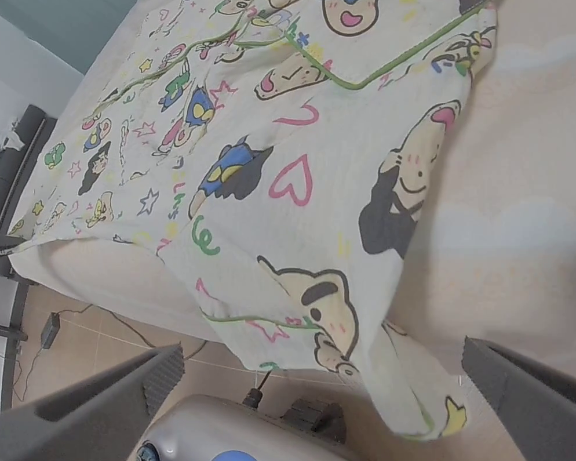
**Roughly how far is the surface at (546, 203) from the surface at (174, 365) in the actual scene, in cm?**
about 13.3 centimetres

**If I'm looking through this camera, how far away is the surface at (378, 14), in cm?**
about 12.2 centimetres

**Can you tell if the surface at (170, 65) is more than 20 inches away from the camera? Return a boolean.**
false

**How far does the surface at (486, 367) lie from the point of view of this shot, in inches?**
about 2.9 inches

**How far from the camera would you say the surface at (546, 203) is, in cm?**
about 7.7 centimetres

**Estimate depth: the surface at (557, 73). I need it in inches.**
about 3.1 inches

